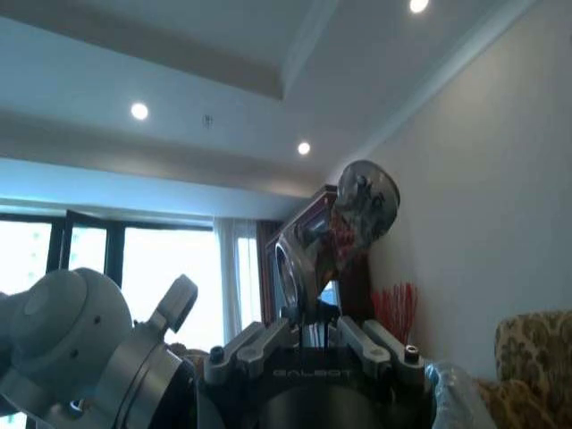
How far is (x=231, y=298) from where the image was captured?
4.067 meters

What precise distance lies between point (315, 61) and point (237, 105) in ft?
2.425

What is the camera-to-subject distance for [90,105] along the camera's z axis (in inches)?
90.93

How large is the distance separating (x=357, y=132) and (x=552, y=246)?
1.797 metres

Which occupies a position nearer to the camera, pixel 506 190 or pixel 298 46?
pixel 506 190

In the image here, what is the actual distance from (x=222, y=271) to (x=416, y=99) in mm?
2914

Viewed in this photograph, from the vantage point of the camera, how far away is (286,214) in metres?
4.159

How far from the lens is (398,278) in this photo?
8.383ft

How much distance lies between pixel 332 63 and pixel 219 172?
1548mm

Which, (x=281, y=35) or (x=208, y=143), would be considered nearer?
(x=281, y=35)

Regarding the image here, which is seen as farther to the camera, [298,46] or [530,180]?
[298,46]

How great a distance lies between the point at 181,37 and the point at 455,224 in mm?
2226

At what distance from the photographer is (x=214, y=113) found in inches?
100.94

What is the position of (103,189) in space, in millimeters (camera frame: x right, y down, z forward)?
(-1894, -227, 2949)

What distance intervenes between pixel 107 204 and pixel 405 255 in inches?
124.65

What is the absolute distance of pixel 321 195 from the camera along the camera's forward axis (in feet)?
9.585

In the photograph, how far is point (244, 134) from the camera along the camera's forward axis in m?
2.867

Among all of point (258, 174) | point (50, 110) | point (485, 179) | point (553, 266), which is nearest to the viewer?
point (553, 266)

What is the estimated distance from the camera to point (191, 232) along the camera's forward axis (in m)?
4.218

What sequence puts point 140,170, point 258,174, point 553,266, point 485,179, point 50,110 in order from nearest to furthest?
point 553,266
point 485,179
point 50,110
point 140,170
point 258,174

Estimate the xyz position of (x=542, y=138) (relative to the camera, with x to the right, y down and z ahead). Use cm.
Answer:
(147.4, -35.0, 167.2)

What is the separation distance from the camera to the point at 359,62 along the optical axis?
2.271 meters

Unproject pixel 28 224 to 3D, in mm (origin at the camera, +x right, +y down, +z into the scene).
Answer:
(-3038, 54, 3362)
